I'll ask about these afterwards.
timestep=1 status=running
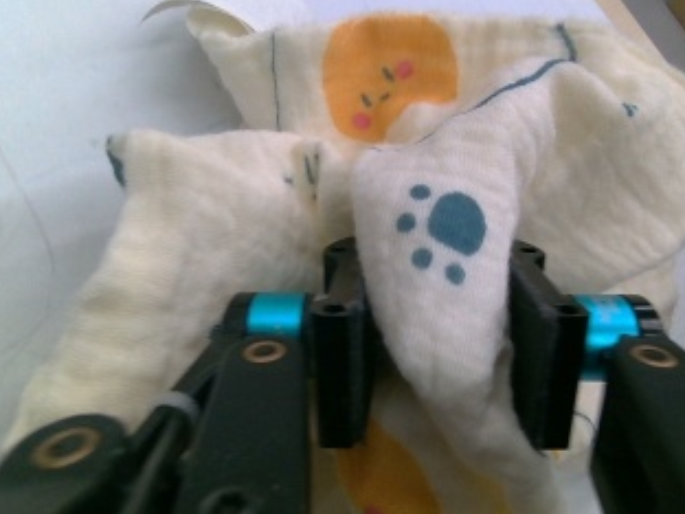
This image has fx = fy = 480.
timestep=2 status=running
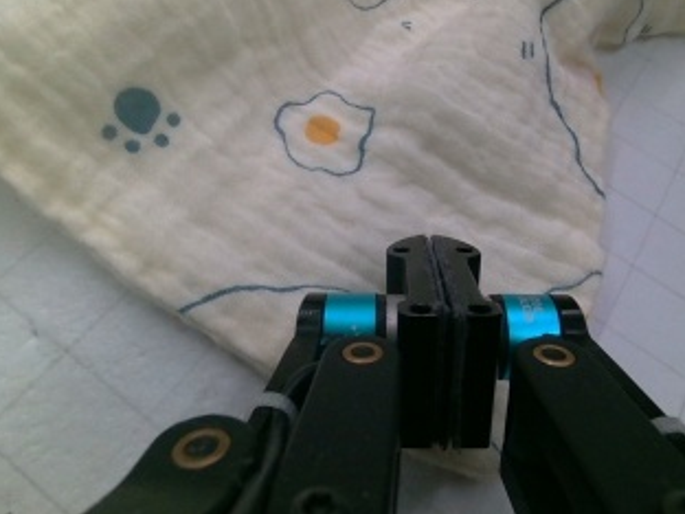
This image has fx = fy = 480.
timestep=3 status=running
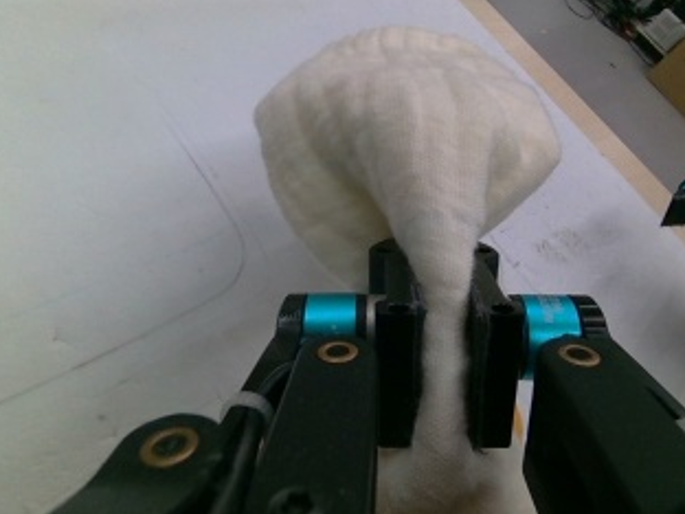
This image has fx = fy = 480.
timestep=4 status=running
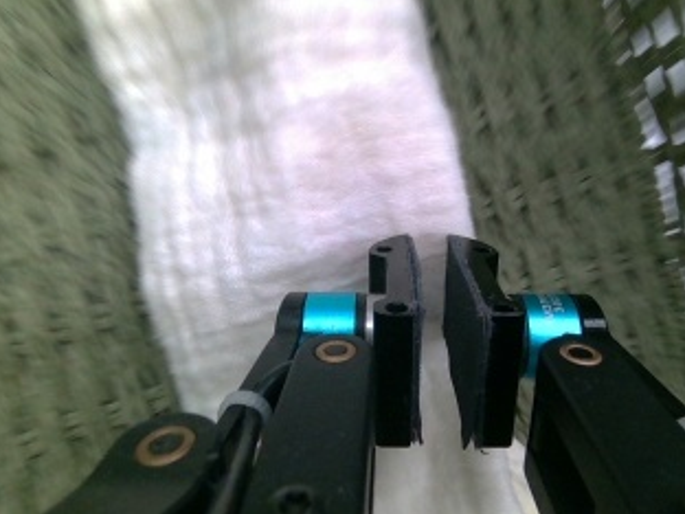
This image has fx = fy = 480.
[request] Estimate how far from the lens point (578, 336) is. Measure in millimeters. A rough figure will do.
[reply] It's 72 millimetres away.
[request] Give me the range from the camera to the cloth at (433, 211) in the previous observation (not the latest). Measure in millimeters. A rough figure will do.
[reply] Around 90 millimetres.
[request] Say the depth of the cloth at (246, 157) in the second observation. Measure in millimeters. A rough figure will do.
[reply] 110 millimetres, roughly.
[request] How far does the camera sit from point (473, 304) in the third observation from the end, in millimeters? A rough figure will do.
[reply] The depth is 75 millimetres.
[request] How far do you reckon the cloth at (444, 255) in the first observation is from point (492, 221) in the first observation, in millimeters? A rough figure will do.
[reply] The distance is about 12 millimetres.
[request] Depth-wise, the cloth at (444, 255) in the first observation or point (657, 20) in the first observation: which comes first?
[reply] Closer: the cloth at (444, 255) in the first observation
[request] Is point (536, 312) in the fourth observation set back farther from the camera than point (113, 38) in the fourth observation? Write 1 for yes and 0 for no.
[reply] 0
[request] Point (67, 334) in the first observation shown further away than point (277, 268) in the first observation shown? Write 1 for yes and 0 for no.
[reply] 0
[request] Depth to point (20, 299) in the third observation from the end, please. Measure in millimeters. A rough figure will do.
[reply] The depth is 108 millimetres.
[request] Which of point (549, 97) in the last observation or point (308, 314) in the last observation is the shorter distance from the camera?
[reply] That would be point (308, 314) in the last observation.
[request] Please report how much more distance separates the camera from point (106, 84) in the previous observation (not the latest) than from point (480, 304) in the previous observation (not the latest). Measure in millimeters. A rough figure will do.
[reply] About 144 millimetres.
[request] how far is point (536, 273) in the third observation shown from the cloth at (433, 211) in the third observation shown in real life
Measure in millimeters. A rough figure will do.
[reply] Estimated: 218 millimetres.
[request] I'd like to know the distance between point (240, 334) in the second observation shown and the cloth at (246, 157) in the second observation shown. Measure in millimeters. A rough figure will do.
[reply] roughly 40 millimetres
